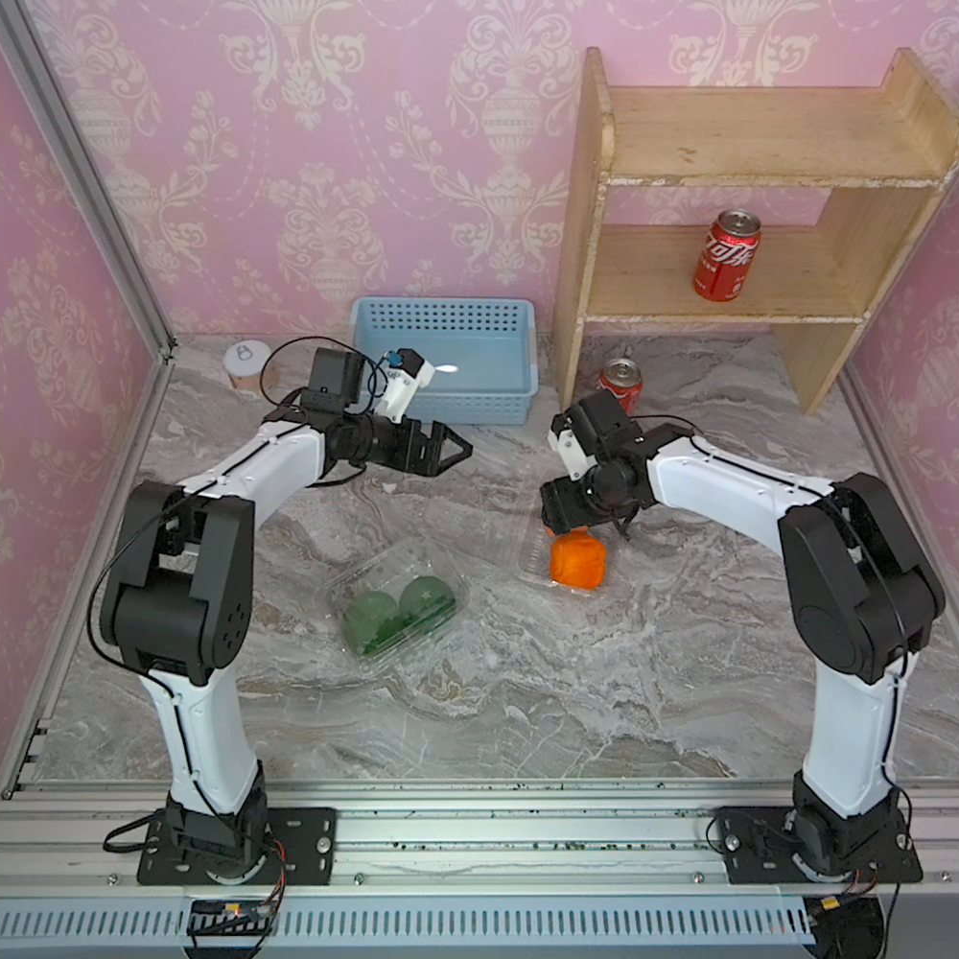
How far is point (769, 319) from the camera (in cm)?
96.4
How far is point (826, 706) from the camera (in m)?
0.603
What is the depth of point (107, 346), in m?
1.116
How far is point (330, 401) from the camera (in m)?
0.785
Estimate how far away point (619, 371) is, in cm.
103.1
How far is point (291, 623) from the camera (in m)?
0.914
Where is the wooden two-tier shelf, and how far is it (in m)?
(821, 286), 0.998 m
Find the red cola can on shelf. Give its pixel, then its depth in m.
(721, 275), 0.949 m
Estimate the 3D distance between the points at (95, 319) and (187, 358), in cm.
19.2
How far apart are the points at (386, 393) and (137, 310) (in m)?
0.558
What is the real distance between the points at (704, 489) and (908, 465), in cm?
65.0
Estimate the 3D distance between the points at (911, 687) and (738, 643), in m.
0.203
